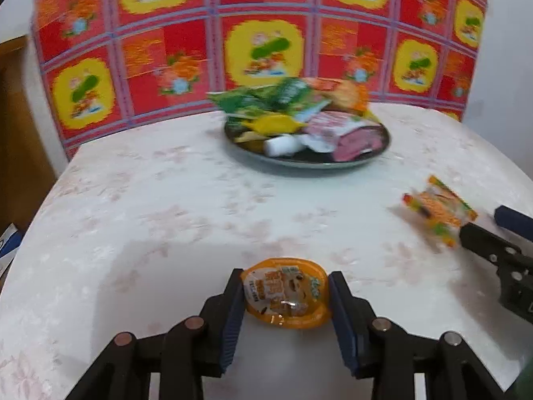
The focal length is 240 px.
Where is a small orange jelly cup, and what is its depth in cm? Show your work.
Position in the image: (285, 292)
Edge pixels: (283, 257), (287, 328)
Size in the image = √((287 - 283)² + (328 - 257)²) = 71 px
Physical size ≈ 3.2 cm
Distance = focal length · physical size / size in the image = 240 · 3.2 / 71 = 10.8 cm
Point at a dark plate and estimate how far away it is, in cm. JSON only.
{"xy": [306, 163], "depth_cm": 18.0}
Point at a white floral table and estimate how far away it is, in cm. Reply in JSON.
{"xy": [155, 213], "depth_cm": 16.8}
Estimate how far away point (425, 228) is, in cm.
16.0
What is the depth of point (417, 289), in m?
0.12
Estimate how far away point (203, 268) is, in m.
0.13
